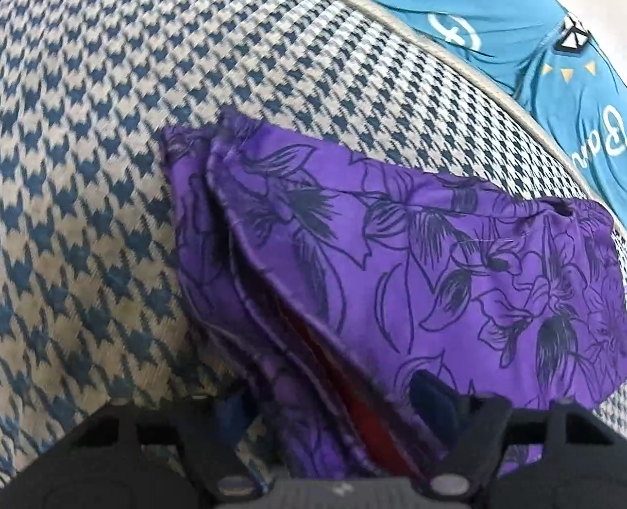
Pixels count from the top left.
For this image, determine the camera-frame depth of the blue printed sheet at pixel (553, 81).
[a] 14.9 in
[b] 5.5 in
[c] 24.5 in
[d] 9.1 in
a
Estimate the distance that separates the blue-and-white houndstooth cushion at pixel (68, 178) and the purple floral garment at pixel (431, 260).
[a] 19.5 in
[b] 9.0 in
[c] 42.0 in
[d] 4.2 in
b
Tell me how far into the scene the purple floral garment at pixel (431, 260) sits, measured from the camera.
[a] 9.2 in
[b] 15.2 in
a
